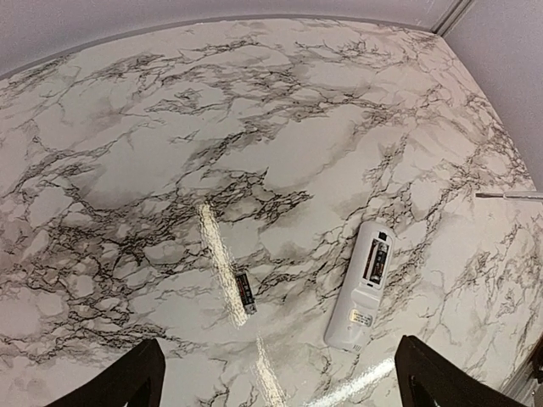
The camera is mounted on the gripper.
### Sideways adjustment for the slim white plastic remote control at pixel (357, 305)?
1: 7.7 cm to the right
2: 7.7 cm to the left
1: 7.7 cm to the right

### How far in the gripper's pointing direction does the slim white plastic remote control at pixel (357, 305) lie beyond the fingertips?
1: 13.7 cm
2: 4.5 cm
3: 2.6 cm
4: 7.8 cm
1: 13.7 cm

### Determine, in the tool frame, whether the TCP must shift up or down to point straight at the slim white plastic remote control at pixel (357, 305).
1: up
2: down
2: down

